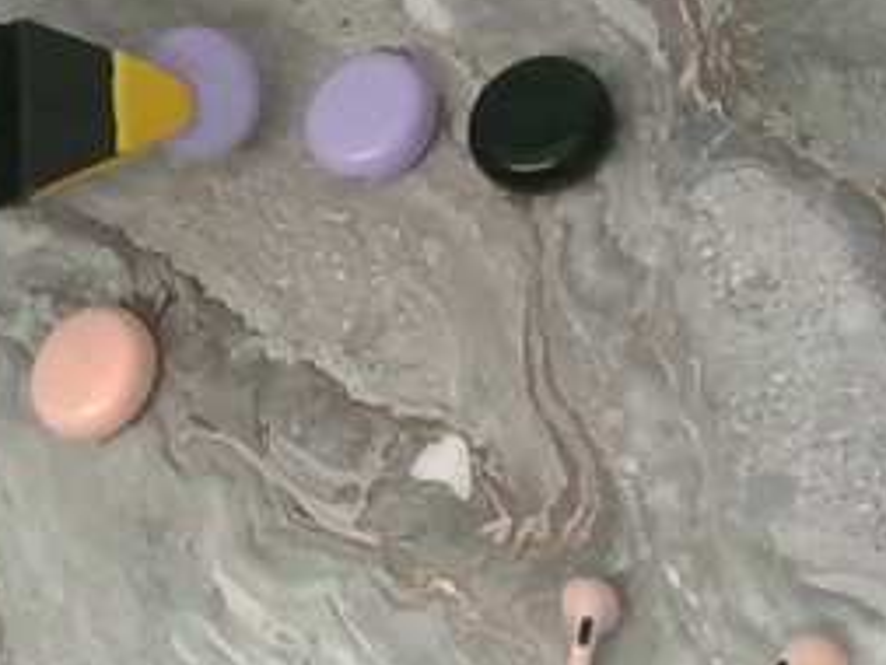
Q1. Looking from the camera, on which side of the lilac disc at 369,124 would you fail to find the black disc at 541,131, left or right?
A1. left

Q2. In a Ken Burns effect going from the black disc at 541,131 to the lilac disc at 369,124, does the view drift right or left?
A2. left

